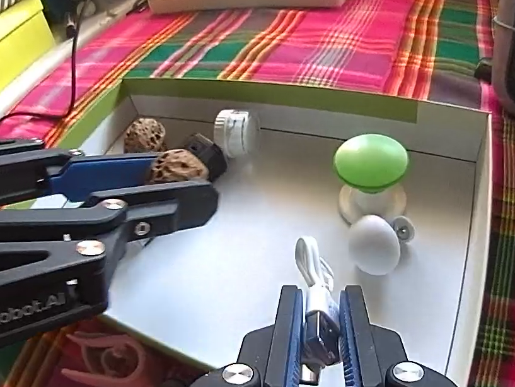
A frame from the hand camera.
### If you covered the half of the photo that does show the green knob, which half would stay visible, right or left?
Left

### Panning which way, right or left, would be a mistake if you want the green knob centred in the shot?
Left

